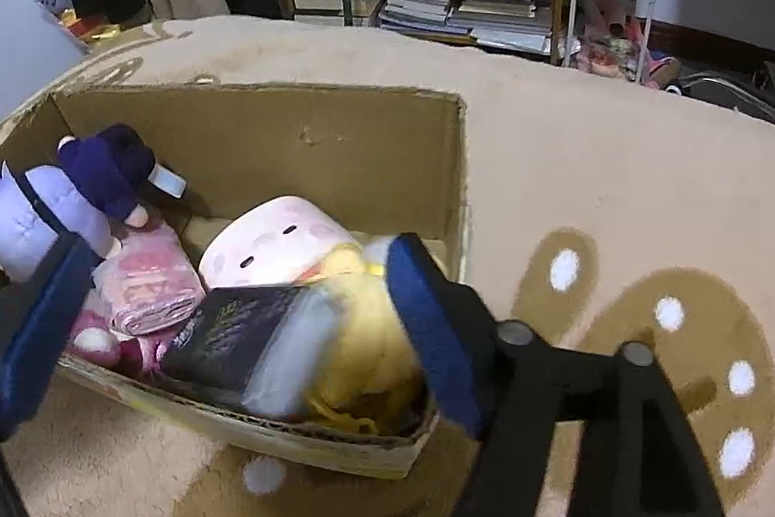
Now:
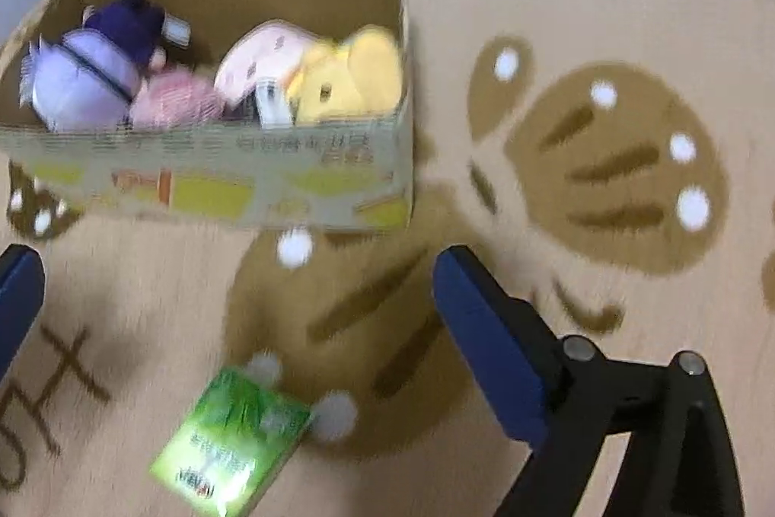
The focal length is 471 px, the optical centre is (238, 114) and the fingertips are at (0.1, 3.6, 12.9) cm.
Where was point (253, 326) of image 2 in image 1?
out of view
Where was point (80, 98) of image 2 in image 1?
[35, 251]
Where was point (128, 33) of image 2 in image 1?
[104, 181]
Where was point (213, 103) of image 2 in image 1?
[189, 301]
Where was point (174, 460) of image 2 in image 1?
out of view
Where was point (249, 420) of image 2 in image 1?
out of view
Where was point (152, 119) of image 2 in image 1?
[112, 302]
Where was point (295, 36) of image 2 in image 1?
[313, 226]
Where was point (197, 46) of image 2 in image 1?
[193, 199]
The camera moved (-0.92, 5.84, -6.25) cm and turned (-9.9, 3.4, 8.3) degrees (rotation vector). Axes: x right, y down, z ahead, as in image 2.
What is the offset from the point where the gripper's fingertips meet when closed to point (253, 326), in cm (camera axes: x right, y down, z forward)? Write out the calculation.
Same point in image 1: out of view, so can't triangulate
Estimated depth ≈ 24.3 cm
Right of the camera ≈ 0.9 cm
Down from the camera ≈ 11.8 cm
From the fingertips = (right, down, depth) - fingertips = (0.9, 11.8, 24.3) - (0.1, 3.6, 12.9) = (0.8, 8.2, 11.4) cm
Would the fingertips close on that exact spot? no
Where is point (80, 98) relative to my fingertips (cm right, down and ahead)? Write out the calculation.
Same point in image 1: (35, 251)
Lens distortion: too large to triangulate
Estimated depth ≈ 28.5 cm
Right of the camera ≈ -10.0 cm
Down from the camera ≈ -1.0 cm
From the fingertips = (right, down, depth) - fingertips = (-10.0, -1.0, 28.5) - (0.1, 3.6, 12.9) = (-10.1, -4.6, 15.6) cm
Would the fingertips close on that exact spot? no
